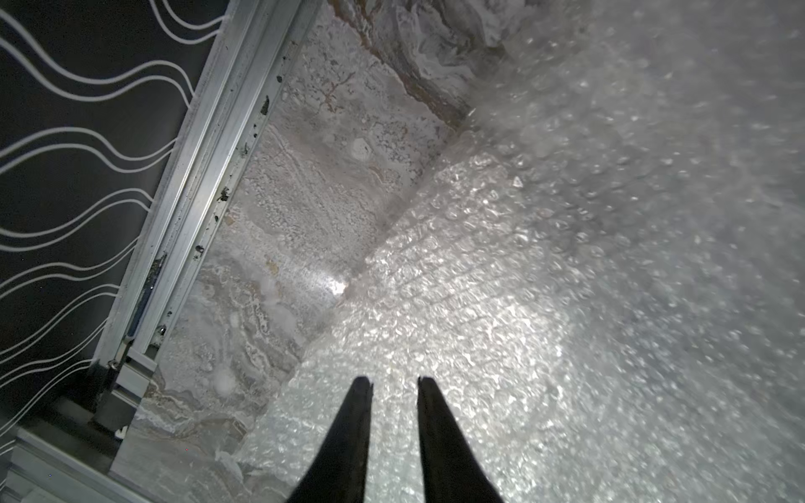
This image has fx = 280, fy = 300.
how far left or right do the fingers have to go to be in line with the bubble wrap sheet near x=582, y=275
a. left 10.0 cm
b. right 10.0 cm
b. right 10.0 cm
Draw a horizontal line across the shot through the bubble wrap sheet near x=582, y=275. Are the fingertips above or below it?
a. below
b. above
a. below
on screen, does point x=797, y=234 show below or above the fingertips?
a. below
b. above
b. above
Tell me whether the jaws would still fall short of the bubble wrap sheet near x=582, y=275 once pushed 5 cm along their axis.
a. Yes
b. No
a. Yes
